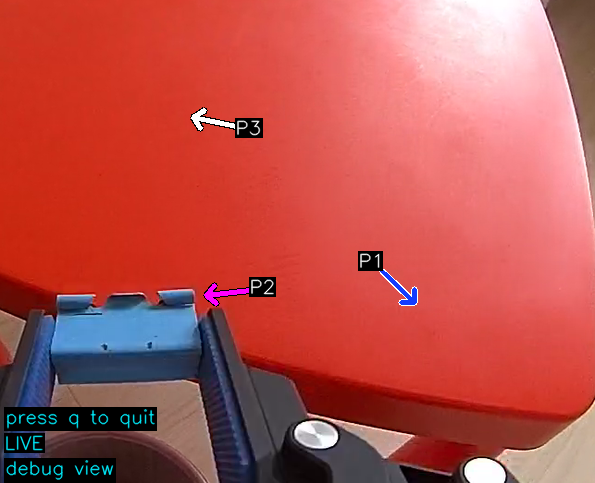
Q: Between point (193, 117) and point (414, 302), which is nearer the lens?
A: Point (414, 302) is closer.
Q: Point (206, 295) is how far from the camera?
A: About 28 cm from the camera.
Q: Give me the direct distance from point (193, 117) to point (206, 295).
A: 13 cm or so.
